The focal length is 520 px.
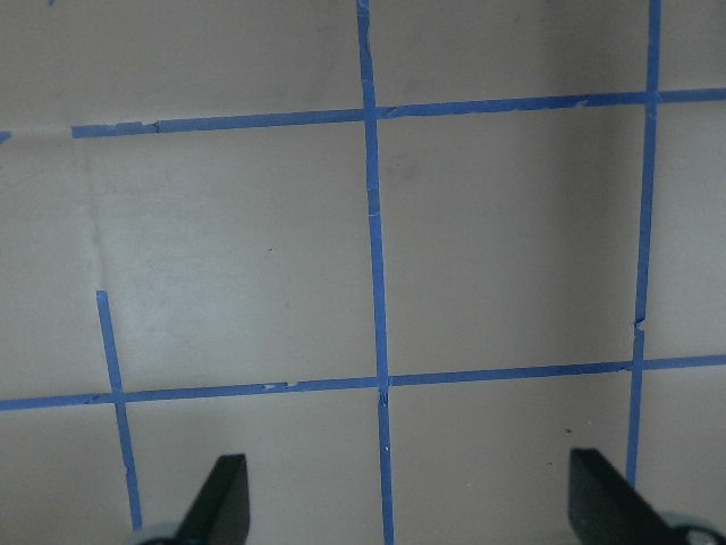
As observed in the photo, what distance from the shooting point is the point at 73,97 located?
1.414ft

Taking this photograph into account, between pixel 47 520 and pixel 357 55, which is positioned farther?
pixel 47 520

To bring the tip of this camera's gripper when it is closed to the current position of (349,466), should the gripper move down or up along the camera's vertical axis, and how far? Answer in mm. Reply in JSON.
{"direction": "down", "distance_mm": 129}

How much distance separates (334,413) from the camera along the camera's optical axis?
0.493 m

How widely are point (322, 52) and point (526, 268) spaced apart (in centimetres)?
25.4

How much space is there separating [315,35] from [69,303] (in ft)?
1.039

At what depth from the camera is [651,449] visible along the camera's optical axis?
20.02 inches

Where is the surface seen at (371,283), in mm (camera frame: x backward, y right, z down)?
(-469, 2, 13)

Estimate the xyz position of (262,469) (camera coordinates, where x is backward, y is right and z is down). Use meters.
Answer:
(-0.503, -0.103, 0.192)

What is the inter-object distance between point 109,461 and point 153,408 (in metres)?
0.072

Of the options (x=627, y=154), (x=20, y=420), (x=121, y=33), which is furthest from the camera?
(x=20, y=420)

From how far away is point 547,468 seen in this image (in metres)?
0.510

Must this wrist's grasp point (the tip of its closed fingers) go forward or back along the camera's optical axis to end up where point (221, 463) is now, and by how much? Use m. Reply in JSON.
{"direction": "back", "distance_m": 0.021}

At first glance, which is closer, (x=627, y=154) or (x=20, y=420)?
(x=627, y=154)

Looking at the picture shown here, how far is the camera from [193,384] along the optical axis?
0.484 metres

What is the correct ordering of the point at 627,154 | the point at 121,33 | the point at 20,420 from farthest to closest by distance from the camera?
1. the point at 20,420
2. the point at 627,154
3. the point at 121,33

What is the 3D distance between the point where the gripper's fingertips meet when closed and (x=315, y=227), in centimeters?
31.8

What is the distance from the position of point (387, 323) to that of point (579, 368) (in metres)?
0.185

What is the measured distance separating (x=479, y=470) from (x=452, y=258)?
212mm

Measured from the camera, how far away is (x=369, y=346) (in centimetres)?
48.1

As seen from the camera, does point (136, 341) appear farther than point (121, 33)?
Yes

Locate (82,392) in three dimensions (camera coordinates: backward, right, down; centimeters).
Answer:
(-48.4, -26.6, 11.4)

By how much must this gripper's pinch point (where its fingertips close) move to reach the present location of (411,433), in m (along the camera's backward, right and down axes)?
(-0.339, 0.029, 0.096)

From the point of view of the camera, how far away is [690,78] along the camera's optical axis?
43.8cm

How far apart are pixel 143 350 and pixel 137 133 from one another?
0.628 ft

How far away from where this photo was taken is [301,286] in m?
0.468

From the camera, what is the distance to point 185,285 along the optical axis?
1.527 ft
